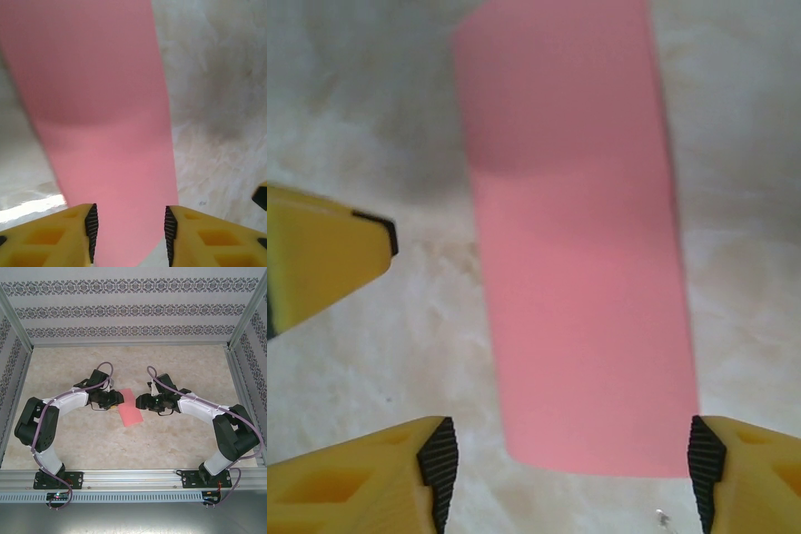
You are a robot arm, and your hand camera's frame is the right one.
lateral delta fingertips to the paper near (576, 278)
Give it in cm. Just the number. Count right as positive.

+0.2

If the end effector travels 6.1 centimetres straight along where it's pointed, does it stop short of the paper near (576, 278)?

Yes

